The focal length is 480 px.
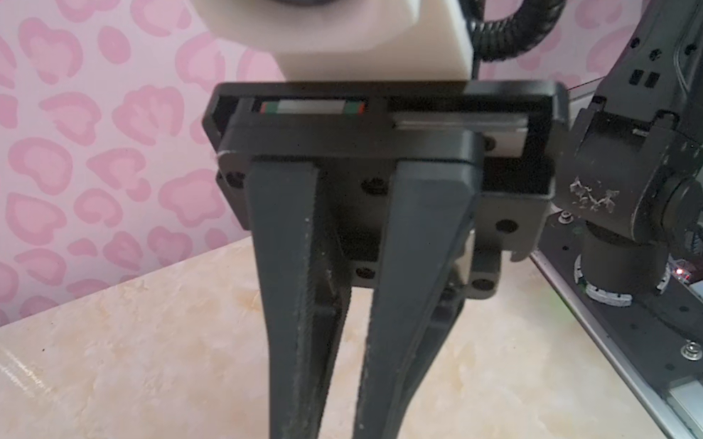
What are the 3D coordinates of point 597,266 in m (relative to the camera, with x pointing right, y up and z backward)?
(0.198, -0.038, -0.396)

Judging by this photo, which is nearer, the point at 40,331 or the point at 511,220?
the point at 511,220

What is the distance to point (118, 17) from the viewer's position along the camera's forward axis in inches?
21.54

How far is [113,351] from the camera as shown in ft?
1.73

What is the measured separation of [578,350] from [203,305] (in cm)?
39.5

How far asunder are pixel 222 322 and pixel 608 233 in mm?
382

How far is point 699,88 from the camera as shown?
312mm

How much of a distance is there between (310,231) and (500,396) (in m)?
0.31

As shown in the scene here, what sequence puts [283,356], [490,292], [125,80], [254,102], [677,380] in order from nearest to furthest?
[283,356]
[254,102]
[490,292]
[677,380]
[125,80]

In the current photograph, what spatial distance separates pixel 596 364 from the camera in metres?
0.38

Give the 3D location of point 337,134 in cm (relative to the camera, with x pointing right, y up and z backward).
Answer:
(-0.4, 2.0, -13.1)

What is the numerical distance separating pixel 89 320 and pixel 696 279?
650 mm

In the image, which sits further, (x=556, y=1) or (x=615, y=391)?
(x=615, y=391)

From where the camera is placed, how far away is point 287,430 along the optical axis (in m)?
0.11

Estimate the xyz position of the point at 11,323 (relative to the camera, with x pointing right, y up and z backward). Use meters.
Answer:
(-0.469, -0.135, -0.622)

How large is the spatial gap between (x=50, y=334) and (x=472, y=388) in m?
0.53

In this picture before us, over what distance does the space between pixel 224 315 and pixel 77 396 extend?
177mm

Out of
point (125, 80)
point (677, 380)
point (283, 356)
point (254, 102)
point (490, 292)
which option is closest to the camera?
point (283, 356)

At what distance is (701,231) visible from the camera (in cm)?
43.8

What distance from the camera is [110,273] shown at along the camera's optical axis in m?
0.69

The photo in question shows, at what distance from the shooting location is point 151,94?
59.2 centimetres

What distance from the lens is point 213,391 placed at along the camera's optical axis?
44.9 centimetres
